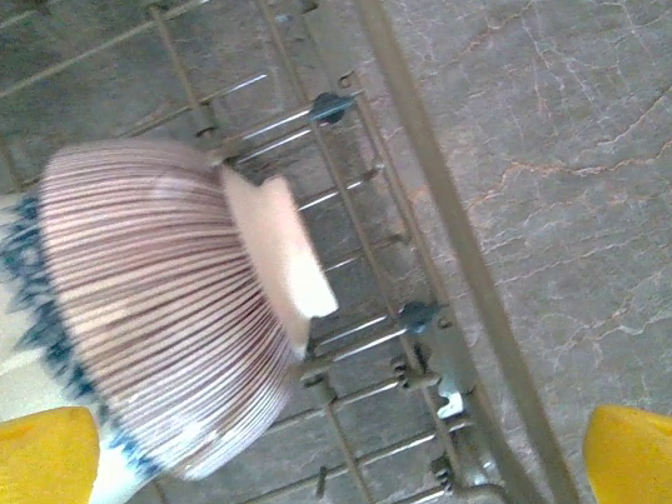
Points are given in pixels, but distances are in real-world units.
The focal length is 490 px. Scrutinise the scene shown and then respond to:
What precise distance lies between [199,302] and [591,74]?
0.220 meters

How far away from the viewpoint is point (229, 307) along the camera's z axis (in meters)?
0.127

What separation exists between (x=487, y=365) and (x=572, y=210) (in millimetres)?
89

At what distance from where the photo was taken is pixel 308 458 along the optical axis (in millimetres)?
255

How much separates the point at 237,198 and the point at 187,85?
13.0 cm

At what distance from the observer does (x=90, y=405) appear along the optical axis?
0.391 ft

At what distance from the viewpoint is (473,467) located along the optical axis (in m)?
0.236

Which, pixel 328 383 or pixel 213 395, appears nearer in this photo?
pixel 213 395

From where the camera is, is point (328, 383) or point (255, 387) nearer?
point (255, 387)

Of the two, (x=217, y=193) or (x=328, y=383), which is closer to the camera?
(x=217, y=193)

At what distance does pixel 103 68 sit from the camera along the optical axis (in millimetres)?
246

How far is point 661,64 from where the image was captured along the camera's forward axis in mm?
235

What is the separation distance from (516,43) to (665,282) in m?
0.140

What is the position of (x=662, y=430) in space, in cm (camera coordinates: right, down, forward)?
(5.3, 2.9, 7.9)

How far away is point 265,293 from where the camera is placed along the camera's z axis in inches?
5.31

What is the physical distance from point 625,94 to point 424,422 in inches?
7.54

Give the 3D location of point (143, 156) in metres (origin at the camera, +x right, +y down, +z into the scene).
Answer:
(-0.053, -0.026, 0.134)

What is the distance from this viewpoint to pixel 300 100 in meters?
0.243

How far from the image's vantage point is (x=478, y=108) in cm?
24.0

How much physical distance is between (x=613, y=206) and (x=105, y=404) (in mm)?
237

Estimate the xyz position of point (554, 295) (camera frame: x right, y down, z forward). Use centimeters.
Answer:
(11.0, 2.2, 24.4)
